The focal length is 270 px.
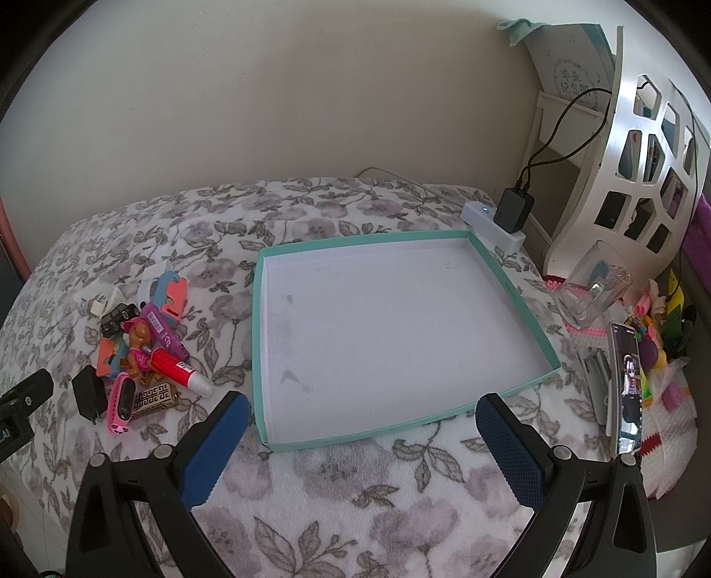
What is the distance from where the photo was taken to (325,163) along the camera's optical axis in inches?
20.42

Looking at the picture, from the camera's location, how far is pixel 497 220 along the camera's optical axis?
37.9cm

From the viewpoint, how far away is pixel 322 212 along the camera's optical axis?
1.387 ft

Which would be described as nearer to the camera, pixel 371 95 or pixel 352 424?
pixel 352 424

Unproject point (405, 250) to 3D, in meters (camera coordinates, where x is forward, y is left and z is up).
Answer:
(0.361, -0.061, 0.085)

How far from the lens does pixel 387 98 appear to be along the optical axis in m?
0.41

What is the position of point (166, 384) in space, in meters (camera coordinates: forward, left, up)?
(0.213, 0.191, -0.070)

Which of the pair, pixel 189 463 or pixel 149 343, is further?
pixel 149 343

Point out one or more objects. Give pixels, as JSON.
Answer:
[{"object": "clear glass", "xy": [590, 289]}, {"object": "phone", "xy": [628, 387]}, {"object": "teal tray", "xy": [262, 311]}]

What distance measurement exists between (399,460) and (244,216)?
0.42 m

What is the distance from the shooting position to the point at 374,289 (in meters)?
0.32

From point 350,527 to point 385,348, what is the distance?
0.17 meters

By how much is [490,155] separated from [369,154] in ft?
0.91

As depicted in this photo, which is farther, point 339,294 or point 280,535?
point 339,294

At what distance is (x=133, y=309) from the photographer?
26.7cm

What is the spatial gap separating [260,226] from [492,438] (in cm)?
40.3

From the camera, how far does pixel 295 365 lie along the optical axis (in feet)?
0.82

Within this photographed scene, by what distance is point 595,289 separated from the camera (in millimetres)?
303
